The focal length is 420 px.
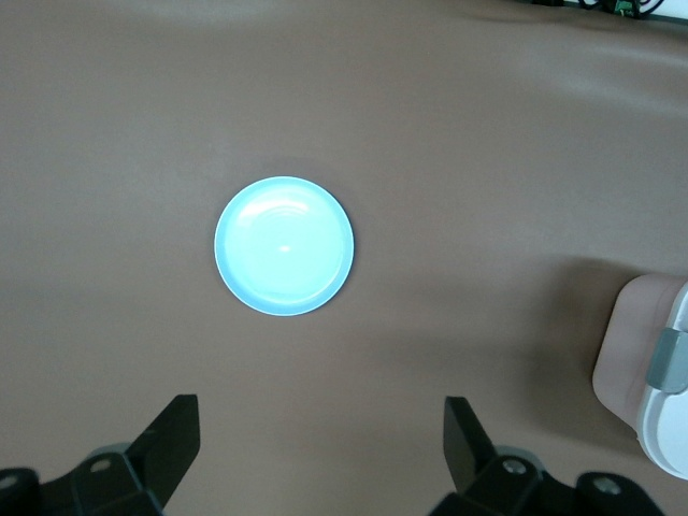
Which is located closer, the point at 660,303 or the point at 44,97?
the point at 660,303

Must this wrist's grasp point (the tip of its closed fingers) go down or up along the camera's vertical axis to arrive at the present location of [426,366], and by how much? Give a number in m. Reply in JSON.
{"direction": "down", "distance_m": 0.083}

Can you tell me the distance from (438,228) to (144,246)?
15.91 inches

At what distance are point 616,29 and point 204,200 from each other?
1.970ft

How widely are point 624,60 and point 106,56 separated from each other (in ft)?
2.283

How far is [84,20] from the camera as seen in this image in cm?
55.0

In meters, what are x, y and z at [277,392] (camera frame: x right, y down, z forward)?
(-0.098, 0.183, 0.585)

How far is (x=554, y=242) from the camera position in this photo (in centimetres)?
57.4

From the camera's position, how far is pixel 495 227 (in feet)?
1.876

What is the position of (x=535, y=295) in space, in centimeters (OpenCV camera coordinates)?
(26.3, 4.5, 57.8)

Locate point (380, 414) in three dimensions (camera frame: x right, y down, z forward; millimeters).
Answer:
(46, 215, 588)

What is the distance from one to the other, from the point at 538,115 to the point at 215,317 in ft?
1.710

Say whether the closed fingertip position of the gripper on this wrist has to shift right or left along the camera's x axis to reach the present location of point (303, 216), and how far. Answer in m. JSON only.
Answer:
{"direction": "left", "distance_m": 0.049}

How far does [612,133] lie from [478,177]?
19.2cm

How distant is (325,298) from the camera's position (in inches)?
22.11

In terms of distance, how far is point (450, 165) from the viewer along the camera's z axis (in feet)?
1.856

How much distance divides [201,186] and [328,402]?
347 millimetres

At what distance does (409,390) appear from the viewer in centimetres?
58.6

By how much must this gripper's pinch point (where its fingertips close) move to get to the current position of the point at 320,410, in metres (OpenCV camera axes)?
(-0.027, 0.146, 0.423)

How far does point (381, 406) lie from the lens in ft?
1.928

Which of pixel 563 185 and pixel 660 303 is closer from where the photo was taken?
pixel 660 303

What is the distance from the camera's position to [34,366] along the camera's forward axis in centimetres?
58.1

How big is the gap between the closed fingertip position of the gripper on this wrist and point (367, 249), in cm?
41.8

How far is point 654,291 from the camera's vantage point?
49.8 cm

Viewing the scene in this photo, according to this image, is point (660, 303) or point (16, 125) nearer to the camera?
point (660, 303)
